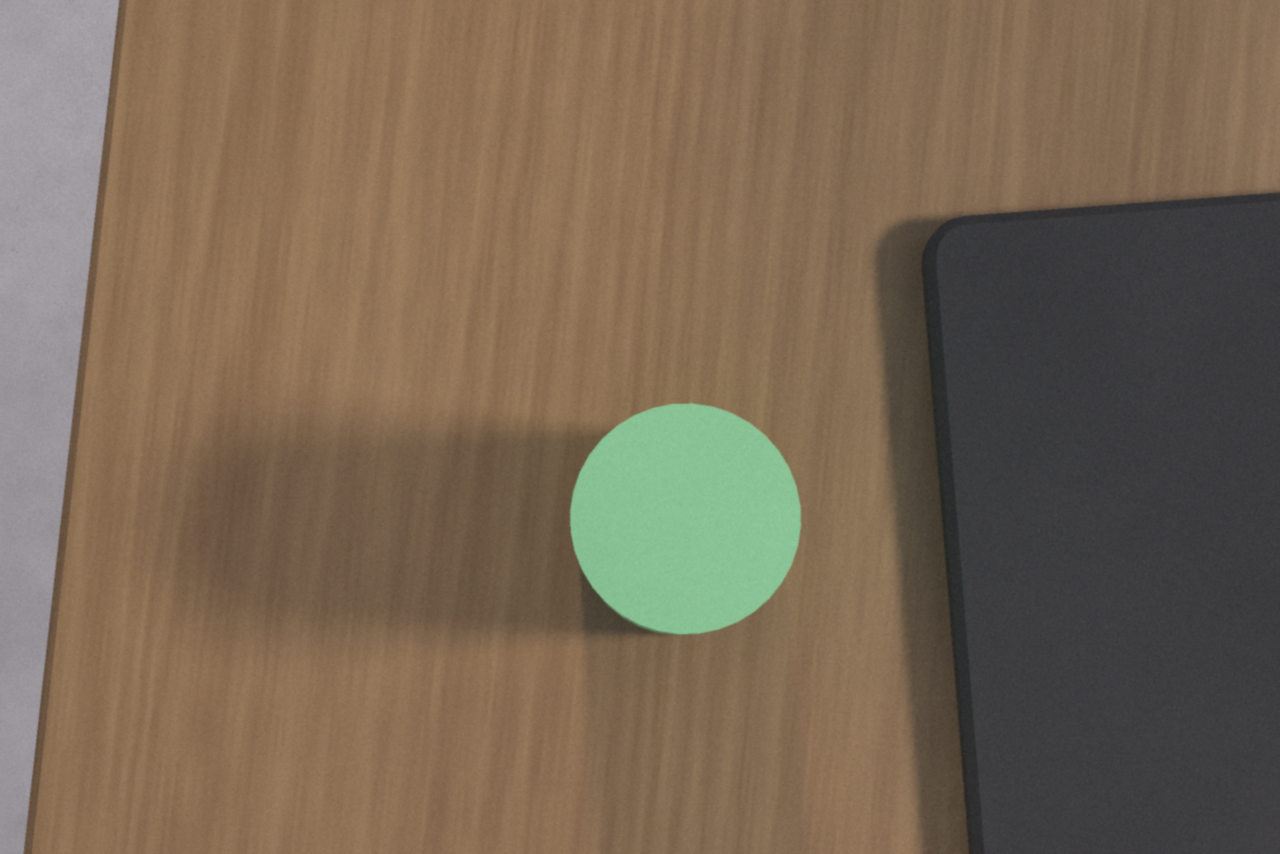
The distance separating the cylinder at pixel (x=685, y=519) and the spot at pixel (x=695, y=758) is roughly 8.7 centimeters.
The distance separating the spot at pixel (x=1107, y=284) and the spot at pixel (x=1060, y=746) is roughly 9.0 centimeters.
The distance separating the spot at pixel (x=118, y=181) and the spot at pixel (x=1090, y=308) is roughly 19.4 centimeters.
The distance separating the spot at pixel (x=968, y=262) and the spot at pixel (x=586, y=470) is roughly 10.6 centimeters.
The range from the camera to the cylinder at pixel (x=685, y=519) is 55.5 centimeters.
